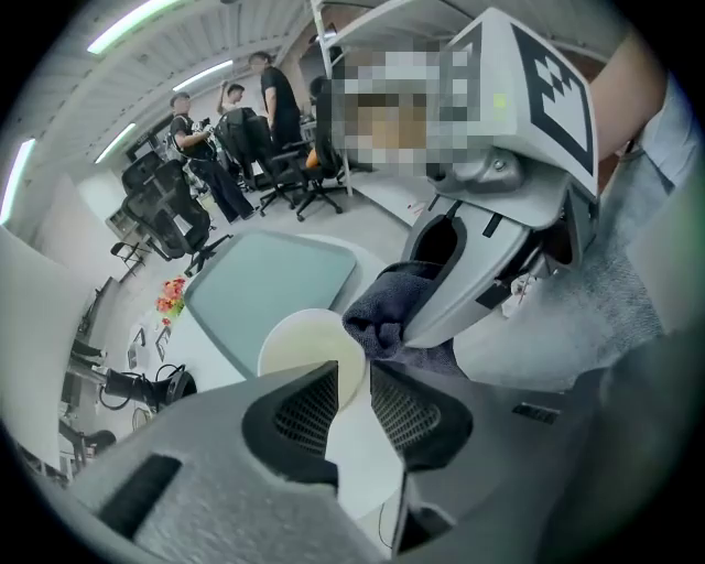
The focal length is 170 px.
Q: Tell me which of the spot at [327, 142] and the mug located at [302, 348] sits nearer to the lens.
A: The closer one is the mug located at [302, 348].
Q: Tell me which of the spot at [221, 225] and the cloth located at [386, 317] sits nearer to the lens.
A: The closer one is the cloth located at [386, 317].
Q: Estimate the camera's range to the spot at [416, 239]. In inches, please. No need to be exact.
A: Looks like 5 inches.
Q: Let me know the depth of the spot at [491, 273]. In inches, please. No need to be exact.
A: About 3 inches from the camera.
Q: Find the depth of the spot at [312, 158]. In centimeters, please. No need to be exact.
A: Close to 119 centimeters.
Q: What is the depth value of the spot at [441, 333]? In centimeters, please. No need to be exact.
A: About 10 centimeters.
